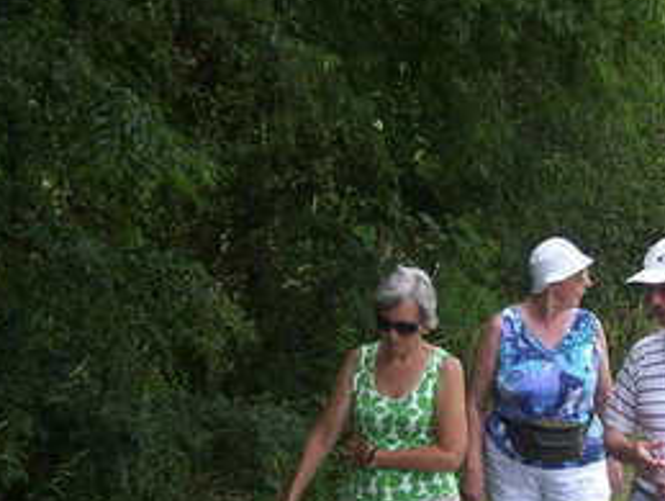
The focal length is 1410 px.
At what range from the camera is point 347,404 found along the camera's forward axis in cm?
486

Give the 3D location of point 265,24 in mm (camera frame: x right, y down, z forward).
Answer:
(-332, -1149, 7343)

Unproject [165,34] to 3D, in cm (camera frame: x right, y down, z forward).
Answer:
(-79, -104, 700)

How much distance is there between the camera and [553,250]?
17.3 ft

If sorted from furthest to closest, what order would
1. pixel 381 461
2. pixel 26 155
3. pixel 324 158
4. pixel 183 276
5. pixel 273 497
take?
1. pixel 324 158
2. pixel 273 497
3. pixel 183 276
4. pixel 26 155
5. pixel 381 461

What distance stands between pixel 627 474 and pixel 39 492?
639 cm

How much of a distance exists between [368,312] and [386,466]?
15.3 feet

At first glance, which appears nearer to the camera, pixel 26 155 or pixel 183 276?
pixel 26 155

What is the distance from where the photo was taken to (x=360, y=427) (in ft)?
15.7

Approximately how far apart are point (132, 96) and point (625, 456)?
7.82ft

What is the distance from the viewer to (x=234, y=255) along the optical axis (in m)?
9.58

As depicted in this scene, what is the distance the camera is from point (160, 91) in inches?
285

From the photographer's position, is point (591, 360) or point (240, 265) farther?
point (240, 265)

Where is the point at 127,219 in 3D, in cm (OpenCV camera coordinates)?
(-83, -12, 589)

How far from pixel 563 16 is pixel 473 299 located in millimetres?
2825

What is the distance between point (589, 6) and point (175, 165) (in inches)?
151

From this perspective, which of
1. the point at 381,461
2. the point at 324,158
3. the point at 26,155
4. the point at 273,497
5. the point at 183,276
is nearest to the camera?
the point at 381,461

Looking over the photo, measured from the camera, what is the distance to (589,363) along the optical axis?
17.3ft

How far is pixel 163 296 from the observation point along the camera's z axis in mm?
6543

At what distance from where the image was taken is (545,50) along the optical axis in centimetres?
878

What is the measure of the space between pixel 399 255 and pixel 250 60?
8.39ft

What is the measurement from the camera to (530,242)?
445 inches

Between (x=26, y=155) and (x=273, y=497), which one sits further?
(x=273, y=497)
